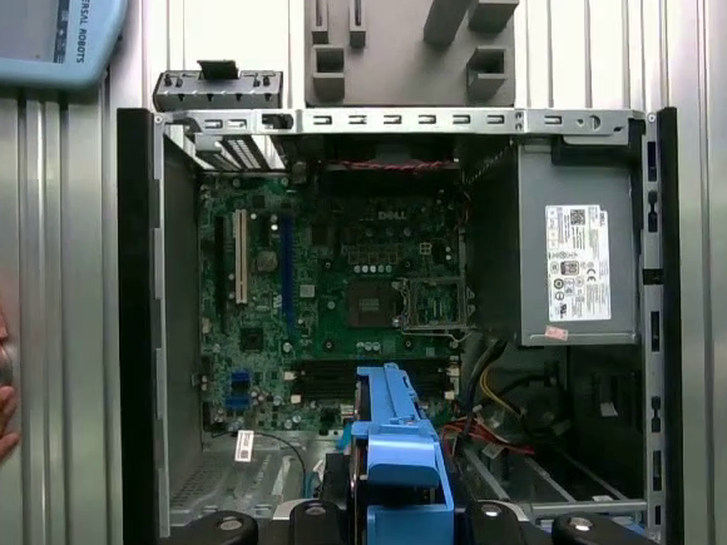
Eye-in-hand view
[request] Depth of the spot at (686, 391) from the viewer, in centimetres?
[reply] 49.3 cm
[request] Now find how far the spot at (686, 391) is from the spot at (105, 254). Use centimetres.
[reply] 59.3 cm
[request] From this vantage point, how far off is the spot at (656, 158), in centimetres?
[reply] 32.6 cm
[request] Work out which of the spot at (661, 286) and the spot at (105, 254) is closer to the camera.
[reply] the spot at (661, 286)
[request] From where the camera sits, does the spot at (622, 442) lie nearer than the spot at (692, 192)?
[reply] yes
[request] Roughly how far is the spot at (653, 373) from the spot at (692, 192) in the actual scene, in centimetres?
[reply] 27.4 cm
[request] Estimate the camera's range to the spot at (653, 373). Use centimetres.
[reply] 32.0 cm
